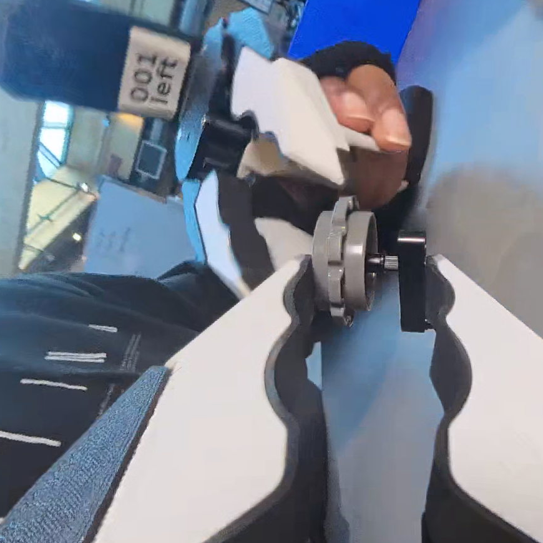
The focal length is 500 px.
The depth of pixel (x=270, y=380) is 9.1 centimeters.
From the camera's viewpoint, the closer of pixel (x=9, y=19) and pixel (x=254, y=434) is pixel (x=254, y=434).
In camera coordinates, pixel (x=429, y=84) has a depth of 37.5 centimeters.
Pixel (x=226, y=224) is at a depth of 20.9 centimeters.
